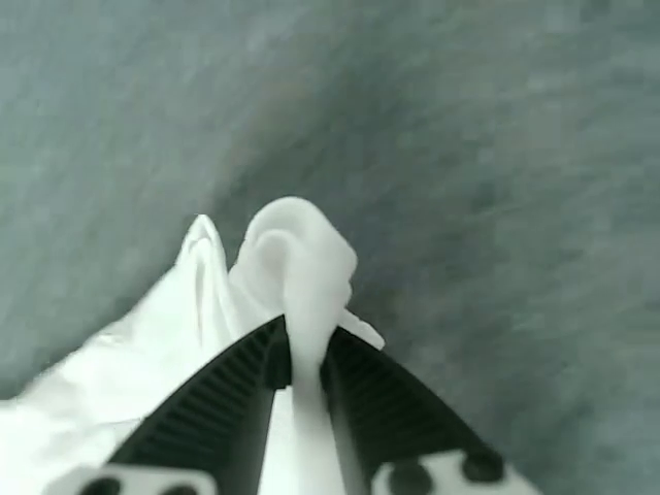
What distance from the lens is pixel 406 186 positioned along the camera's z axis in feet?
0.825

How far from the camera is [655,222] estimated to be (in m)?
0.231

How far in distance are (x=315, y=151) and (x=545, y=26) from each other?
0.441 ft

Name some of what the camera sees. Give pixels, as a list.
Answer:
- white shirt [294, 253]

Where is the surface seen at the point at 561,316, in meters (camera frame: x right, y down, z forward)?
(0.119, 0.035, 0.238)

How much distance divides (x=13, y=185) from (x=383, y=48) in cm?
24.2

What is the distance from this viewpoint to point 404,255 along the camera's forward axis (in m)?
0.251

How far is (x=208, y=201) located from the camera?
0.890 feet

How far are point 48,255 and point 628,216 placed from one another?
0.328 m

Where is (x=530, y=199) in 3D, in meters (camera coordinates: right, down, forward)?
(0.104, -0.025, 0.241)

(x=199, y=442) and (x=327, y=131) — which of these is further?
(x=327, y=131)

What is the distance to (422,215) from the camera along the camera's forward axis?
0.820 feet

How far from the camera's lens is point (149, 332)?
252 mm

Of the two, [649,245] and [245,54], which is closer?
[649,245]

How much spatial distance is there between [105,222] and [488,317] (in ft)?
0.747

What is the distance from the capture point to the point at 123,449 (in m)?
0.083

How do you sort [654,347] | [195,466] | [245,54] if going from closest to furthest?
[195,466], [654,347], [245,54]

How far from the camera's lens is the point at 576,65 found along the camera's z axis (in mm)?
237
